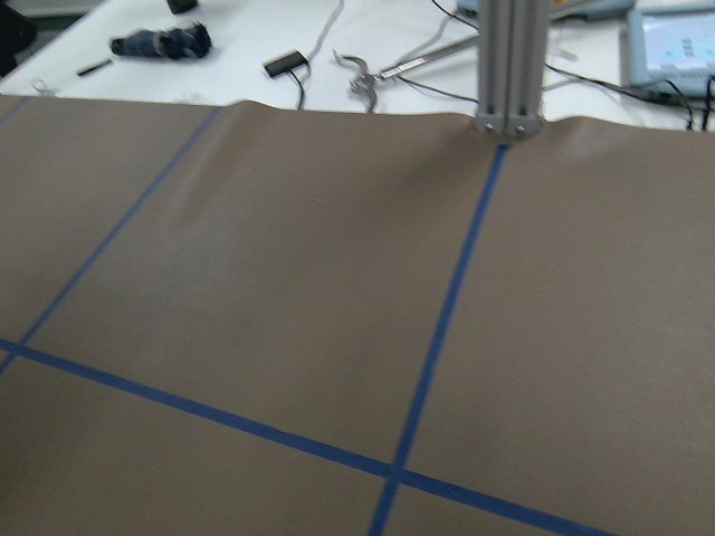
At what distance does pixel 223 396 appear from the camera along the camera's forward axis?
1.412ft

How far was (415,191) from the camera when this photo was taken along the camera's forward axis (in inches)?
20.90

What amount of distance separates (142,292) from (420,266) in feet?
0.928

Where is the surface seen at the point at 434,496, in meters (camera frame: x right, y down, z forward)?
(0.052, 0.157, 0.350)

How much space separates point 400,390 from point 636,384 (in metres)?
0.169

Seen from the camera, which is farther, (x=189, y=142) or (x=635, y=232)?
(x=189, y=142)

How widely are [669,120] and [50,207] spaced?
0.788 meters

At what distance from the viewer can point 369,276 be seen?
1.560 ft

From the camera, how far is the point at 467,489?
1.141 feet

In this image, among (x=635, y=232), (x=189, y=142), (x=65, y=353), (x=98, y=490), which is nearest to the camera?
(x=98, y=490)

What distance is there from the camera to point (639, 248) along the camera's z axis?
43.4cm

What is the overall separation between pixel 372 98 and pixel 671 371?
0.614 metres

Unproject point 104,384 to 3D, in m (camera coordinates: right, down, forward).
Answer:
(-0.229, 0.107, 0.464)

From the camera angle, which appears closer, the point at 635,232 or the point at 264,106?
the point at 635,232

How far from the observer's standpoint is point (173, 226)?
0.577 meters

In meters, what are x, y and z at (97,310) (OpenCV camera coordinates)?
(-0.263, 0.046, 0.521)

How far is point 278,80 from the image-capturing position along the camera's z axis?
929mm

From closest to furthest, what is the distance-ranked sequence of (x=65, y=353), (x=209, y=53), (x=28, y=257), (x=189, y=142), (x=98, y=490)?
(x=98, y=490) → (x=65, y=353) → (x=28, y=257) → (x=189, y=142) → (x=209, y=53)

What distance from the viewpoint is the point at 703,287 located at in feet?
1.315

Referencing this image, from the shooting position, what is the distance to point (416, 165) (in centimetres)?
55.4

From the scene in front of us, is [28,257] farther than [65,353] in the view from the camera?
Yes

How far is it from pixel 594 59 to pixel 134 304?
71.4cm

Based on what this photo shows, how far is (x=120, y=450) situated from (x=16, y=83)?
1117mm
